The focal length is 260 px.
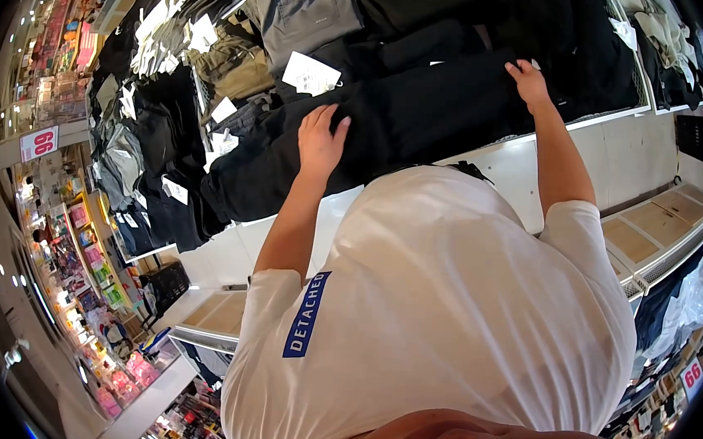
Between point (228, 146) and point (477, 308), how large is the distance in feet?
2.31

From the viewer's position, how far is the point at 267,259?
1.418 feet

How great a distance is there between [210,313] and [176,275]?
2.907 feet

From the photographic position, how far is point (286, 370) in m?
0.22

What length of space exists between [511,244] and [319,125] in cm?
39.0

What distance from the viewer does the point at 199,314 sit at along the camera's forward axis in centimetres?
163.1

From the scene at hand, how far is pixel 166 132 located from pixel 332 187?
0.62 meters

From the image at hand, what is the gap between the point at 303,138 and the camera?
19.15 inches

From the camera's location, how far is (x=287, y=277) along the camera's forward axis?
40.9 cm

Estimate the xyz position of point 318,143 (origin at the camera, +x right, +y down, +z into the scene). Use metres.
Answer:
(-0.062, -0.143, 0.460)

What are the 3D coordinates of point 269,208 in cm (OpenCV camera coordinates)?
(-22.1, -2.7, 66.3)

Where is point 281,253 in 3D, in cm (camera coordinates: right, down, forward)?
(-12.1, 6.0, 42.8)

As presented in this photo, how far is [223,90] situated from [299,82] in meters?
0.38

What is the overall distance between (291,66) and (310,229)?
14.23 inches

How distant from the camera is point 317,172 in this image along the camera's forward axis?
1.516 ft

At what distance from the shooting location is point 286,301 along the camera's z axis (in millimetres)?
365

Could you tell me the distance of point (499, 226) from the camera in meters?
0.27

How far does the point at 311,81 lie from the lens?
1.638 ft
